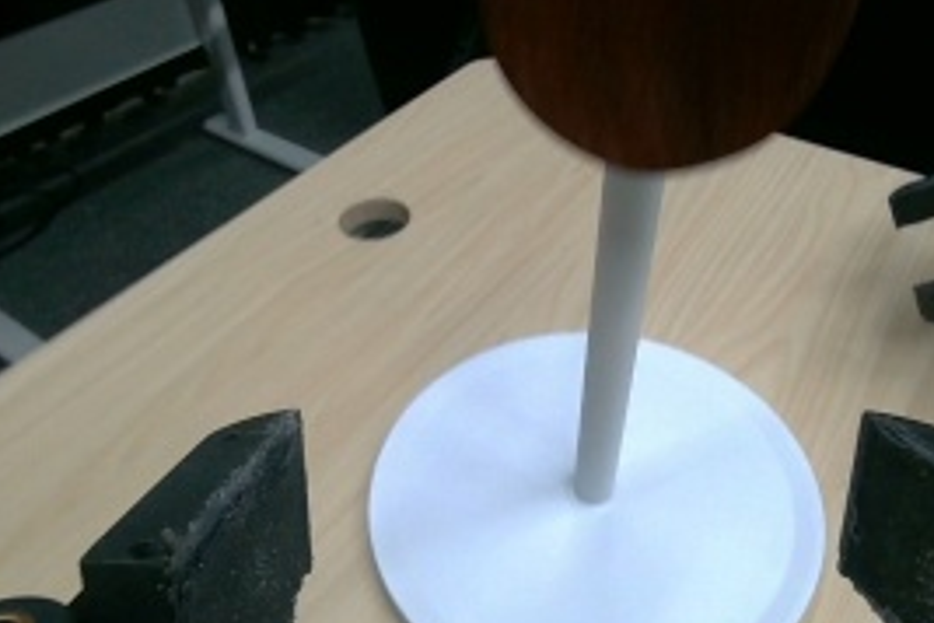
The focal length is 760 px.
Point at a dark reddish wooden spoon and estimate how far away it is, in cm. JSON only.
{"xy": [662, 75], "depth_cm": 15.0}
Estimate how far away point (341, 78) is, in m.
2.065
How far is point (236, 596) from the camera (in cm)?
7.7
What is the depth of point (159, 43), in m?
1.657
